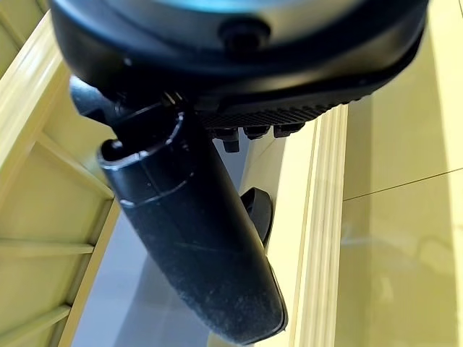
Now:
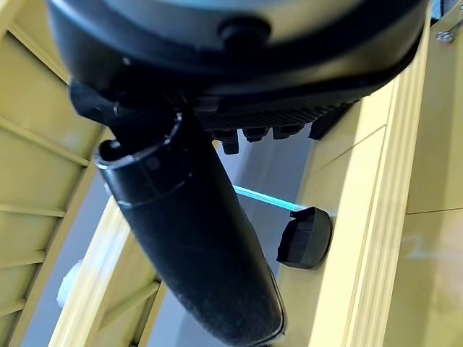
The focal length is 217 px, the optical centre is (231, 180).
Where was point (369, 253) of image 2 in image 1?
[310, 226]
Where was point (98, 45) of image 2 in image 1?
on the gripper
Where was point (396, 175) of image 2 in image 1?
[333, 143]
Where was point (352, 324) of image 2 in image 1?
[296, 311]
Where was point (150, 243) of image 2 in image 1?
on the gripper
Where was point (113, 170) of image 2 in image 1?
on the gripper
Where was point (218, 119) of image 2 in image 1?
on the gripper
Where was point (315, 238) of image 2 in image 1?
[255, 221]
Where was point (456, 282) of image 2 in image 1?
[387, 262]
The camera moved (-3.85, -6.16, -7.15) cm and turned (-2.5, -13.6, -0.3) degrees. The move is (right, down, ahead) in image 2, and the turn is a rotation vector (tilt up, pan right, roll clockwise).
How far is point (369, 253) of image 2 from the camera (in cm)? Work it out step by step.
Match in image 1: (310, 226)
Lens distortion: small
Without the rotation = (310, 226) rotated by (2.5, 13.6, 0.3) degrees = (374, 222)
Disparity in y = 222 − 253 = -31 px
Pixels from centre = 222 − 180 = 42 px
Depth = (focal length × move down − pixels from centre × move ahead) / disparity = (217 × (-6.16) − 42 × (-7.15)) / (-31) = (-1336.72 − (-300.3)) / (-31) = -1036.42 / (-31) = 33.4 cm
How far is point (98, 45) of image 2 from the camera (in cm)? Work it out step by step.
Match in image 1: it moves with the camera, so can't triangulate
Depth ≈ 4.5 cm
